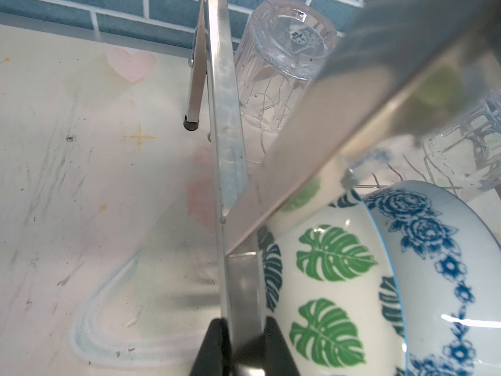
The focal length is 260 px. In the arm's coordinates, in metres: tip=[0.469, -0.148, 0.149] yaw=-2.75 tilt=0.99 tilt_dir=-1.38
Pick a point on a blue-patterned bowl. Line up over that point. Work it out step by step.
Blue-patterned bowl: pixel (453, 273)
Where the gripper would land: (239, 330)
Error right in the image ~ 0.100 m
Error up in the image ~ 0.020 m
Image right, in the arm's axes = (cos(yaw), sin(yaw)) = (cos(-2.75), sin(-2.75)) = (-0.924, -0.382)
Image up, in the arm's axes = (-sin(yaw), cos(yaw)) = (0.382, -0.924)
Move = error right * image right + error up * image up = 0.100 * (-0.924, -0.382) + 0.020 * (0.382, -0.924) = (-0.085, -0.057) m
Target = tip + move = (0.469, -0.148) + (-0.085, -0.057) = (0.384, -0.205) m
Length of the move = sqrt((-0.085)**2 + (-0.057)**2) = 0.102 m
Lined up before moving (within 0.02 m)? 0.102 >= 0.02, so no
